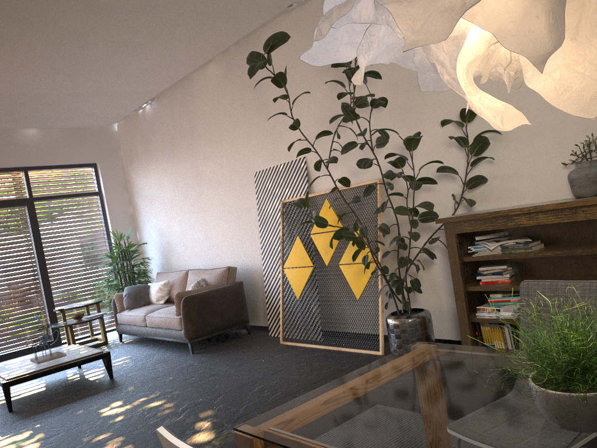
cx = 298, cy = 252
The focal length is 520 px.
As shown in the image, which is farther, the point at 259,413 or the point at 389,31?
the point at 259,413

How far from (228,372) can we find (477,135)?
3.10 metres

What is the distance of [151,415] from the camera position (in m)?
4.14

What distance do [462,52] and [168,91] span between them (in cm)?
695

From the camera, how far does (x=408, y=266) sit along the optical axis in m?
4.41

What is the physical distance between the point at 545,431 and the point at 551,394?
0.11m

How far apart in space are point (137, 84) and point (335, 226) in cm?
359

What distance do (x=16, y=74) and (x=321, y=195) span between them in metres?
3.58

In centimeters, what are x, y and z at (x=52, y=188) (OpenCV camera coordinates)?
(-406, -105, 851)

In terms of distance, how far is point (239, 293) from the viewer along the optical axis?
653 cm

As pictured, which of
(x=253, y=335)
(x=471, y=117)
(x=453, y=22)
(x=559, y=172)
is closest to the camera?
(x=453, y=22)

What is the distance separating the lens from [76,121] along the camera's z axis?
7933mm

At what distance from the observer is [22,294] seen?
8122mm

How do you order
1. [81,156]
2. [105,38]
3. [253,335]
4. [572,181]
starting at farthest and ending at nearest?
[81,156] > [253,335] > [105,38] > [572,181]

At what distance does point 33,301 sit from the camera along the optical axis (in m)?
8.22

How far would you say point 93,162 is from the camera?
29.0 ft

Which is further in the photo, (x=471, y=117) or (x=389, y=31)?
(x=471, y=117)

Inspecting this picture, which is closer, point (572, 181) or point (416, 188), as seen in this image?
point (572, 181)

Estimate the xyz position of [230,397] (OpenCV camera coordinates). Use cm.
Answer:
(-56, 119, 424)

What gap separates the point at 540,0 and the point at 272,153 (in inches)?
204

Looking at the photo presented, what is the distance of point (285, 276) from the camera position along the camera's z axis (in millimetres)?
5867

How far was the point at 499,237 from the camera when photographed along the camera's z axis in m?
4.04

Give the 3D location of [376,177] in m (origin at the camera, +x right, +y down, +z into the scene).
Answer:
(0.75, -0.72, 4.97)
